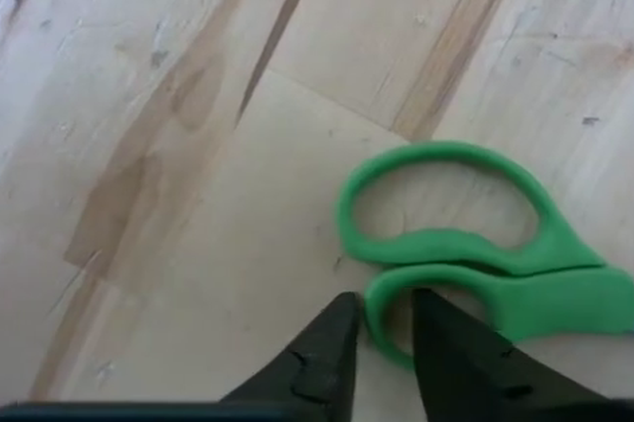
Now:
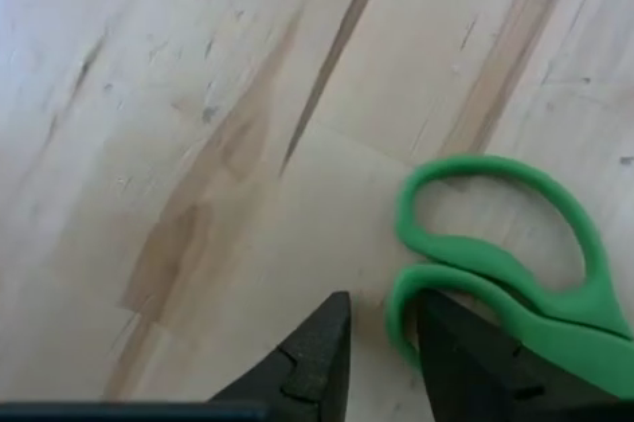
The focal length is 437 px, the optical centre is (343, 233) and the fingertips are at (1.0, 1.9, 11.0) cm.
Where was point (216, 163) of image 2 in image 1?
[167, 111]
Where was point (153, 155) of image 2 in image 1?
[98, 101]
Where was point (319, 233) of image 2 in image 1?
[276, 188]
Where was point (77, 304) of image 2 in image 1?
[15, 258]
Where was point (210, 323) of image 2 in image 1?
[162, 279]
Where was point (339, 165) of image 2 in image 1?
[297, 118]
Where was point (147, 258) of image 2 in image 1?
[92, 211]
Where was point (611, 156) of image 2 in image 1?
[574, 116]
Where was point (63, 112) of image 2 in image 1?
out of view
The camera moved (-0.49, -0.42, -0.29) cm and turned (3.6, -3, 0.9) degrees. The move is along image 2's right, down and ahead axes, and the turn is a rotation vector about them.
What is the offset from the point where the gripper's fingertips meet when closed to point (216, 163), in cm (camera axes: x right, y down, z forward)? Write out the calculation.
Match in image 1: (167, 111)
Lens distortion: small
Corrected for the turn = (167, 111) rotated by (-3.6, 3, -0.9) degrees = (194, 145)
Disparity in x = 194 - 216 = -22 px
Pixels from centre = 194 - 343 = -149 px
Depth = (focal length · move right - pixels from centre · move ahead) / disparity = (437 · (-0.49) - (-149) · (-0.29)) / (-22) = (-214.13 - 43.21) / (-22) = -257.34 / (-22) = 11.7 cm
Right of the camera = (x - centre x) · depth / focal length = (216 - 343) · 11.7 / 437 = -3.4 cm
Down from the camera = (y - centre y) · depth / focal length = (163 - 233) · 11.7 / 437 = -1.9 cm
From the fingertips = (right, down, depth) - fingertips = (-3.4, -1.9, 11.7) - (1.0, 1.9, 11.0) = (-4.4, -3.8, 0.7) cm
Between the fingers? no
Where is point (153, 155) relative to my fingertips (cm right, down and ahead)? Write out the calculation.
Match in image 1: (98, 101)
Lens distortion: small
Corrected for the turn = (98, 101) rotated by (-3.6, 3, -0.9) degrees = (129, 137)
Disparity in x = 129 - 153 = -24 px
Pixels from centre = 129 - 343 = -214 px
Depth = (focal length · move right - pixels from centre · move ahead) / disparity = (437 · (-0.49) - (-214) · (-0.29)) / (-24) = (-214.13 - 62.06) / (-24) = -276.19 / (-24) = 11.5 cm
Right of the camera = (x - centre x) · depth / focal length = (153 - 343) · 11.5 / 437 = -5.0 cm
Down from the camera = (y - centre y) · depth / focal length = (155 - 233) · 11.5 / 437 = -2.1 cm
From the fingertips = (right, down, depth) - fingertips = (-5.0, -2.1, 11.5) - (1.0, 1.9, 11.0) = (-6.0, -4.0, 0.5) cm
Between the fingers? no
